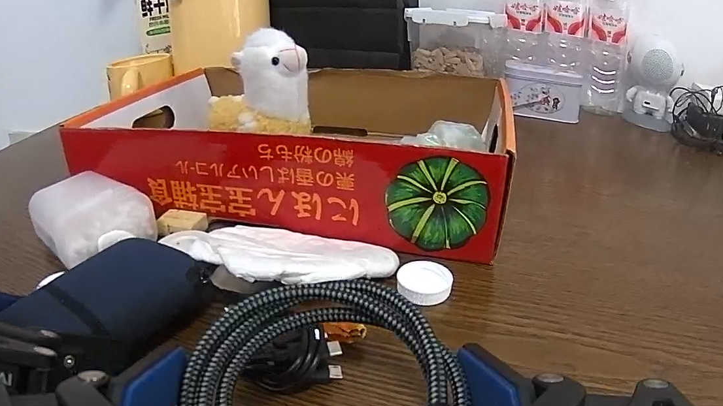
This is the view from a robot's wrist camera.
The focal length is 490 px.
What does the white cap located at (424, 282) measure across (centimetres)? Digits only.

2.9

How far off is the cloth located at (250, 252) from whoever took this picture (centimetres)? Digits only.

24.7

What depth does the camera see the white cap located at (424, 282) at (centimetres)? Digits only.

25.2

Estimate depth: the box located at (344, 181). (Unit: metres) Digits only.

0.280

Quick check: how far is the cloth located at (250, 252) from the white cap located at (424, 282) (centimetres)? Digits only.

9.2

